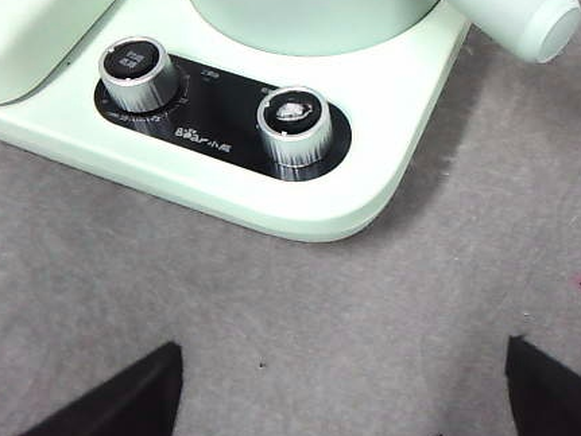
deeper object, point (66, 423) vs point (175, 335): Point (175, 335)
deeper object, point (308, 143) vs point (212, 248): Point (212, 248)
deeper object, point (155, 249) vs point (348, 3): Point (155, 249)
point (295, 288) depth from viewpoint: 31.2cm
